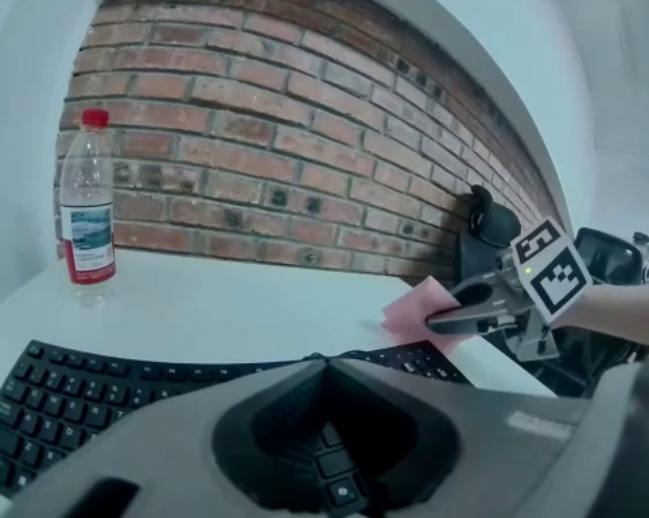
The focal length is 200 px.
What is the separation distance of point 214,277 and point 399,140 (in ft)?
1.708

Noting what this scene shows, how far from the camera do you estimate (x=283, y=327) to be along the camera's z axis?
254 millimetres

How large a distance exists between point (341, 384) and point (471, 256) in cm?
55.3

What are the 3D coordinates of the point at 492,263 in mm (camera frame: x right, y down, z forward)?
(535, 10, 541)

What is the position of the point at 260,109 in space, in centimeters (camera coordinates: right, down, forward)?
(-12.2, -29.0, 33.1)

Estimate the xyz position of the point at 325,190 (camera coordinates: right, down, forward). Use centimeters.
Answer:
(0.2, -15.3, 43.6)

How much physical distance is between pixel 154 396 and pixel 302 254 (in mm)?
394

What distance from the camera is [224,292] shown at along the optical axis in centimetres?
29.2

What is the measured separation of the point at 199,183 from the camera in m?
0.340

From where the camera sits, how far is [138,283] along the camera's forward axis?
240mm

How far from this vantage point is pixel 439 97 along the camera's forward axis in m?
0.446

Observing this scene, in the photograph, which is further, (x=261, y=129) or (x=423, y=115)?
(x=423, y=115)

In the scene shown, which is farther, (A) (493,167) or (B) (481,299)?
(A) (493,167)

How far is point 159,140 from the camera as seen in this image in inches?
11.11

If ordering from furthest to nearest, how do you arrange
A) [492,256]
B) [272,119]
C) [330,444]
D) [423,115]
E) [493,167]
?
[493,167] > [492,256] > [423,115] > [272,119] > [330,444]

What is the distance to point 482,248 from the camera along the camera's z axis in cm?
51.8

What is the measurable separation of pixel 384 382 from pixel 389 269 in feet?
1.754

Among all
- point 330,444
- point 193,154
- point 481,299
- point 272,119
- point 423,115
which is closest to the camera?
point 330,444

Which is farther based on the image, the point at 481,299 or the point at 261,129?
the point at 261,129

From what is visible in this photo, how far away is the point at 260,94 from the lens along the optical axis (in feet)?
1.049

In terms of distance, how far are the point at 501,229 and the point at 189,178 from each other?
0.867 m

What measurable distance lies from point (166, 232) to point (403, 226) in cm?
57.8

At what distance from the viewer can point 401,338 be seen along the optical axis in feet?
0.882
